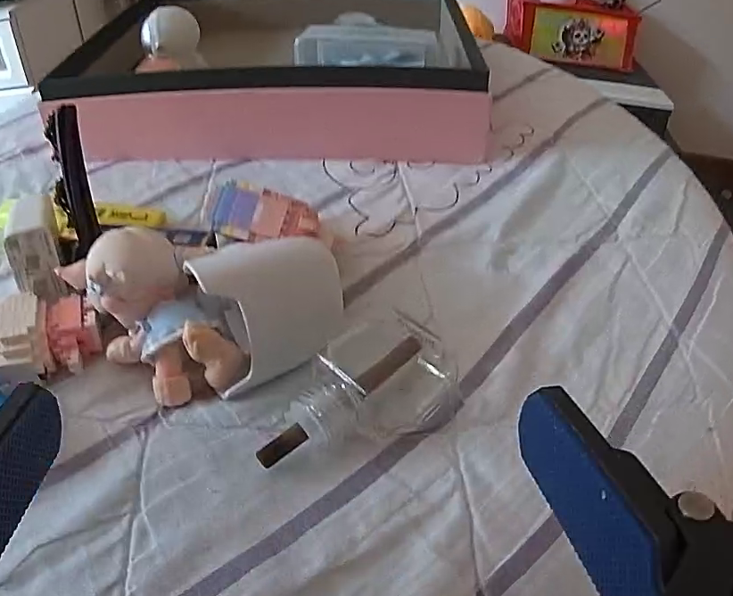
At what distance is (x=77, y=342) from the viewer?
7.94 inches

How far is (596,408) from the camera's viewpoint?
0.646 feet

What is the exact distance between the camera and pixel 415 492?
174mm

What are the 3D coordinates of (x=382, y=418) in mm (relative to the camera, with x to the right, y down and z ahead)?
(7, 43, 195)

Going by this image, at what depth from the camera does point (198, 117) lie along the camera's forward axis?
30.2 centimetres

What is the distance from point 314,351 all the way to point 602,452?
13.7cm

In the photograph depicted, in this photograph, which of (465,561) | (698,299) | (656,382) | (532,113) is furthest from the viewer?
(532,113)

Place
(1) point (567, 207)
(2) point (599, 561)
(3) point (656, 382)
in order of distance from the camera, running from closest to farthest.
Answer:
(2) point (599, 561) < (3) point (656, 382) < (1) point (567, 207)

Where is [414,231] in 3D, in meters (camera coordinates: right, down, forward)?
(0.024, -0.033, 0.272)

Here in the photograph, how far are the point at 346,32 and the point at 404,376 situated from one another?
225 mm

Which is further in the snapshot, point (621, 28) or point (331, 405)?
point (621, 28)

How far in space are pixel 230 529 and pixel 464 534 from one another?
0.242 ft

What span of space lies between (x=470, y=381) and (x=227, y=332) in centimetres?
9.3

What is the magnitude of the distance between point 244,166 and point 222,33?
247mm

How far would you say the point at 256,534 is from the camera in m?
0.161

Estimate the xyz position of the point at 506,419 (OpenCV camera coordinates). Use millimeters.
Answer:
(52, 45, 195)

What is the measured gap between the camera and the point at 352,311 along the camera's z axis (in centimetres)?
23.5

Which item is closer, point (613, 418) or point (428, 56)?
point (613, 418)

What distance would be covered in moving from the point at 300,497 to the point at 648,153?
31.2cm

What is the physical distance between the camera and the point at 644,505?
74 millimetres

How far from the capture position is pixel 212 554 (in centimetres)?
15.5

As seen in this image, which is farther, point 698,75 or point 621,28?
point 698,75

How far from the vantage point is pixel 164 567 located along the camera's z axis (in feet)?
0.491
